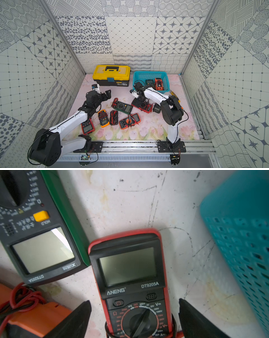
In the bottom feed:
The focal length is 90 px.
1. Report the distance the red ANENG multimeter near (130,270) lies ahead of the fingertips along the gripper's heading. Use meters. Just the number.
0.024
